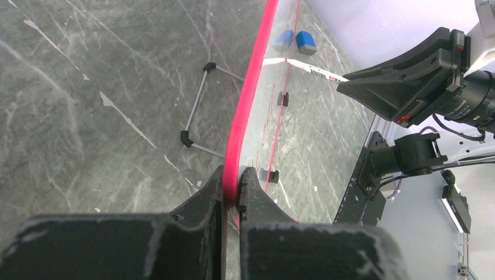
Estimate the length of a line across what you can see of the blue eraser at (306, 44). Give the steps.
Actual span ≈ 5.8 cm
Opposite edges: (301, 31), (310, 55)
Span in pixels = √((310 − 301)² + (55 − 31)²) = 26 px
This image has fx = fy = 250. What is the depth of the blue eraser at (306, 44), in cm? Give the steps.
Distance from the camera = focal length × actual span ÷ span in pixels = 250 × 5.8 ÷ 26 = 55.8 cm
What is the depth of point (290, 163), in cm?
47.1
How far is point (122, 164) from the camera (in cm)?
30.6
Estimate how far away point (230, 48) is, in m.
0.462
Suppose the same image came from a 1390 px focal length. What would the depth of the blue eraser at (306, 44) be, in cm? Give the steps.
Distance from the camera = focal length × actual span ÷ span in pixels = 1390 × 5.8 ÷ 26 = 310.1 cm
